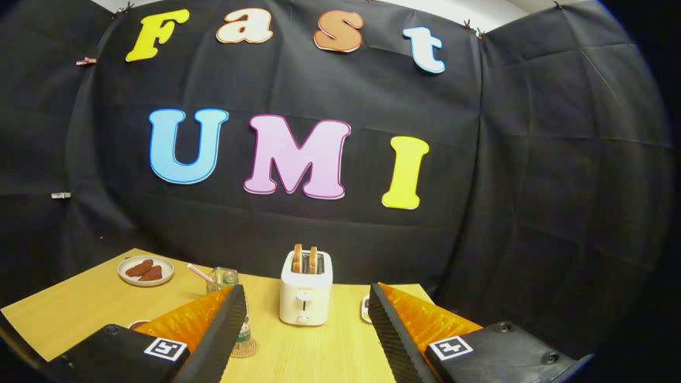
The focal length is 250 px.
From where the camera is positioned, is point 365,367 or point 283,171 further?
point 283,171

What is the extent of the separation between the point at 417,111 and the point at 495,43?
0.673 m

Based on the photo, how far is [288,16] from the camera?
0.785 metres

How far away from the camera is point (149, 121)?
2.451 feet

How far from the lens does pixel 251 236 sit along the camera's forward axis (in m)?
0.842

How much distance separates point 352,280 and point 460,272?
0.479 meters

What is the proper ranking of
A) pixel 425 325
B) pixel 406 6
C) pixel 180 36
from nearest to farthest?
pixel 425 325
pixel 180 36
pixel 406 6

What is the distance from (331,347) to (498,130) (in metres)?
1.059

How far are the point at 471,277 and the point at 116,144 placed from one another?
164.1 centimetres

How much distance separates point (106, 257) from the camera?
0.773m

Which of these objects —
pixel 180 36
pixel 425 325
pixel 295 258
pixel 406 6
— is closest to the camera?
pixel 425 325

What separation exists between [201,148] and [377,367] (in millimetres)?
918

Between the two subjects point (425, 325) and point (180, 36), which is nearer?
point (425, 325)

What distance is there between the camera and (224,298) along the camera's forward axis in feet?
0.379

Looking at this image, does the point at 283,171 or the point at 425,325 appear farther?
the point at 283,171

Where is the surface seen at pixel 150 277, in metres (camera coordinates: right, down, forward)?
(-0.578, 0.319, 0.579)

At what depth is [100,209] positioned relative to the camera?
0.757 m

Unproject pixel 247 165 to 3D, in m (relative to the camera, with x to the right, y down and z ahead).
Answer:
(-0.317, -0.101, 0.817)

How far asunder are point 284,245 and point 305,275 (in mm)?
331

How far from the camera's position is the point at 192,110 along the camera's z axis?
77.2 centimetres

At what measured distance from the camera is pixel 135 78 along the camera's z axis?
713mm

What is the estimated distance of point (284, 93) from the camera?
0.817 meters

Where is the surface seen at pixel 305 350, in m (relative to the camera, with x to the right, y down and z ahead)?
(-0.063, 0.396, 0.439)
